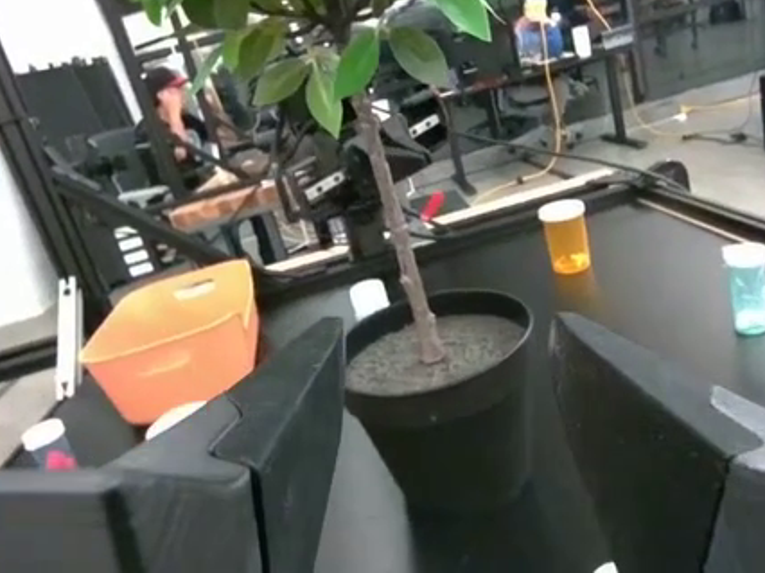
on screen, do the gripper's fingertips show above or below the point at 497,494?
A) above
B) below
A
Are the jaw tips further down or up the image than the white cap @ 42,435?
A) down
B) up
B
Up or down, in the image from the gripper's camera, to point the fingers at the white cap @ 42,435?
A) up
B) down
B
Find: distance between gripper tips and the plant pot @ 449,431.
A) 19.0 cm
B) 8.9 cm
A
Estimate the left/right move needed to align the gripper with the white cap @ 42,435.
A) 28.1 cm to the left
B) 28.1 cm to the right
A
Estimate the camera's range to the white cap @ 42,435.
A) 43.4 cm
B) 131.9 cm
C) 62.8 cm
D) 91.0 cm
A
